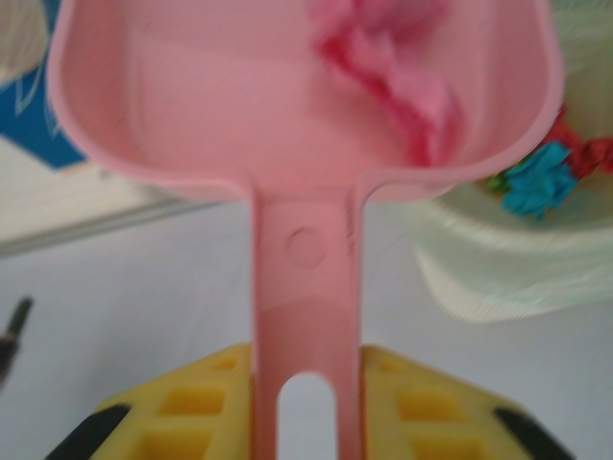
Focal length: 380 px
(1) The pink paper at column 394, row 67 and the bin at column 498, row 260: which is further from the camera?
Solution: the bin
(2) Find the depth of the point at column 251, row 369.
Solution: 78 mm
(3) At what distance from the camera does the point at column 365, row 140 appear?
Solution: 132 mm
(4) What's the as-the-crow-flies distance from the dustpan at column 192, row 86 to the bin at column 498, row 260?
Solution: 158 mm
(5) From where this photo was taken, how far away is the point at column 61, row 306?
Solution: 611 mm
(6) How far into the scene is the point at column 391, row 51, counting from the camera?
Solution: 126 mm
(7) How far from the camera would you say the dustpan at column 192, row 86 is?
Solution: 130 mm
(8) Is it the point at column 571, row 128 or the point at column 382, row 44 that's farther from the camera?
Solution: the point at column 571, row 128
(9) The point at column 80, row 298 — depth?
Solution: 606 mm
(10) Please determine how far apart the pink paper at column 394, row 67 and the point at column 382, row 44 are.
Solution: 9 mm
